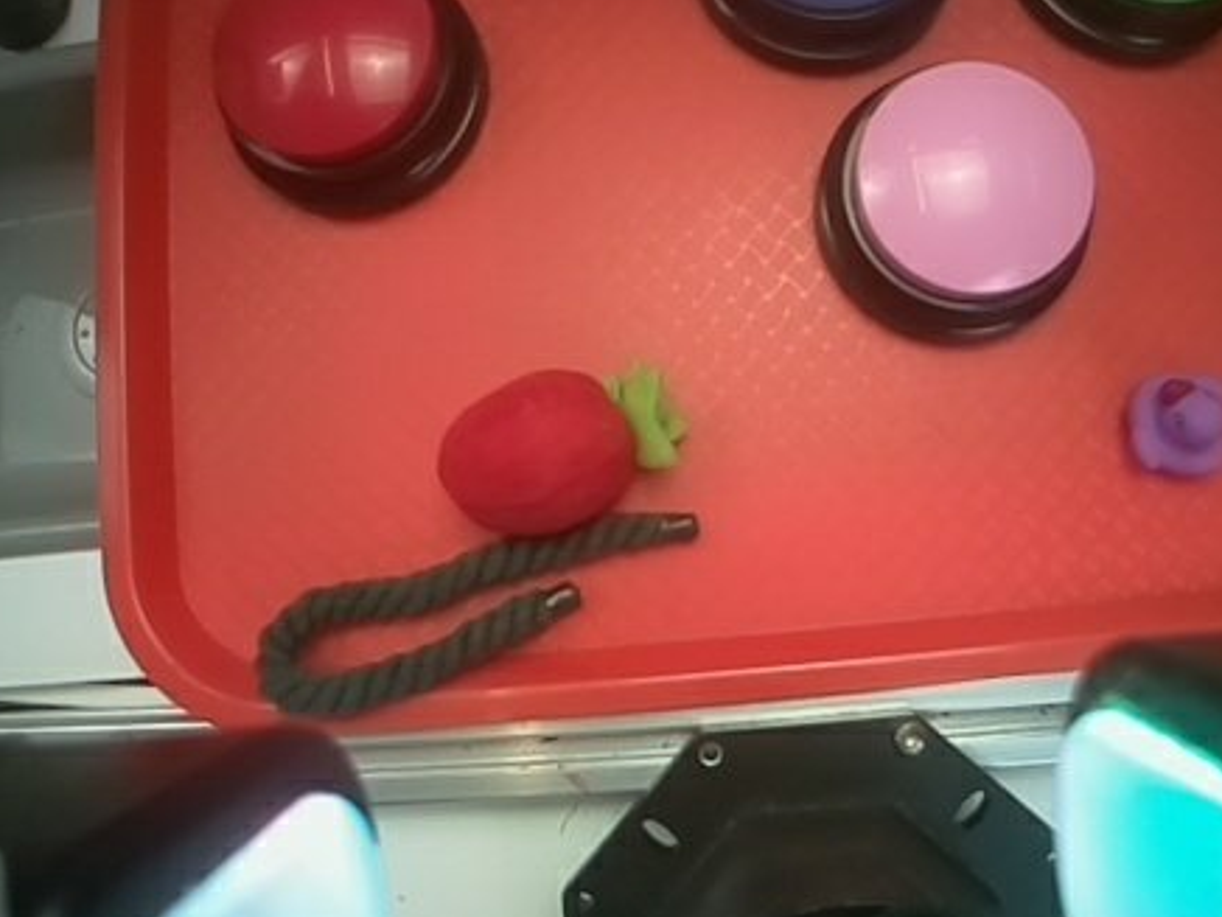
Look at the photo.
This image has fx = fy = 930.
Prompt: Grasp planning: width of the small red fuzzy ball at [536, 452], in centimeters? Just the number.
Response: 5.4

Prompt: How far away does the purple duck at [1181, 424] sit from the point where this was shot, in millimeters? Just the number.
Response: 279

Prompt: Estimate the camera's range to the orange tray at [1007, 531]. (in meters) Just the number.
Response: 0.294

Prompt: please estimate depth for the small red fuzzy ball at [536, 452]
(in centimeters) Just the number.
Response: 25.5

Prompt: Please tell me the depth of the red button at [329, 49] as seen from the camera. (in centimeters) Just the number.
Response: 26.5

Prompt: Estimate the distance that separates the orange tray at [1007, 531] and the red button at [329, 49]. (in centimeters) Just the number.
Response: 25.3

